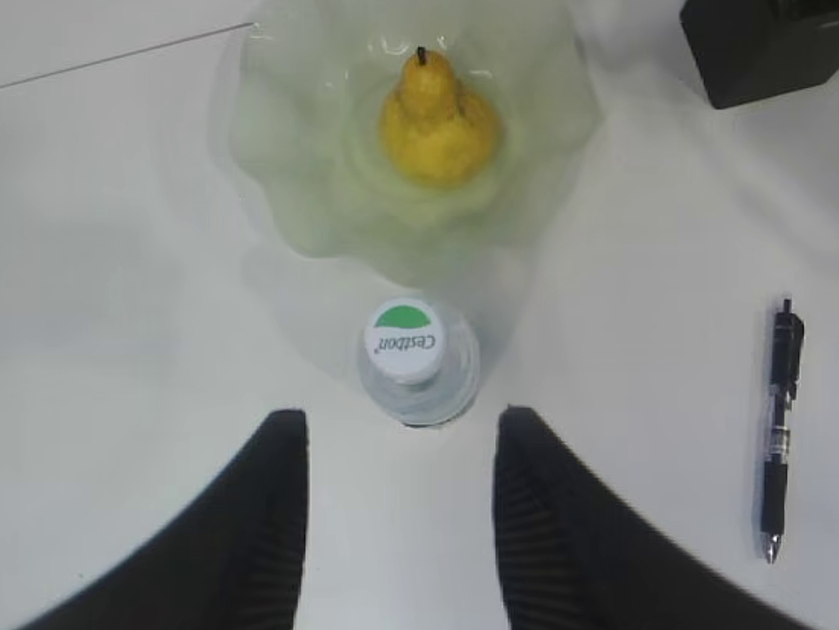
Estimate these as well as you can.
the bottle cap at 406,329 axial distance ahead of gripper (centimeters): 15.8
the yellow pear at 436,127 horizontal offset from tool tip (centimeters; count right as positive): 2.5
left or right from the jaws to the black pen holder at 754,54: right
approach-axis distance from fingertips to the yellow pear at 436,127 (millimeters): 325
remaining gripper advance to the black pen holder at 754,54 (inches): 13.0
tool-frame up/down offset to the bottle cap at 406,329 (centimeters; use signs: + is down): 5.3
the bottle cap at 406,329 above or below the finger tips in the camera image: above
